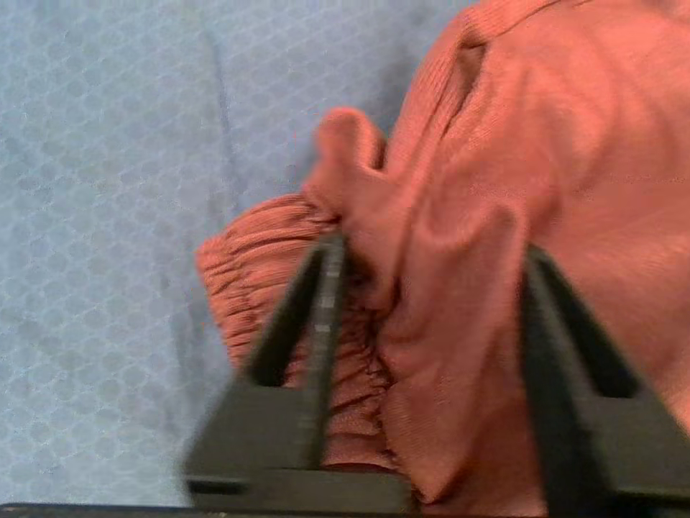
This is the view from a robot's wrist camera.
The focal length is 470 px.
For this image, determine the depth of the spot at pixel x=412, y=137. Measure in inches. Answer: The spot at pixel x=412, y=137 sits about 5.0 inches away.
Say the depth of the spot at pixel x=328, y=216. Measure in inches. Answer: 5.2 inches, roughly.
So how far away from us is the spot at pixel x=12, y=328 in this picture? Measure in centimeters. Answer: 16.3 centimeters.
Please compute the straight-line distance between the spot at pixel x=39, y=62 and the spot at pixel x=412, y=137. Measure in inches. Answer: Close to 5.4 inches.
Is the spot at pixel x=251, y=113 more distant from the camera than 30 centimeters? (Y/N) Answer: N
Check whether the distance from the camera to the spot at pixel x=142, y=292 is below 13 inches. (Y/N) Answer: Y
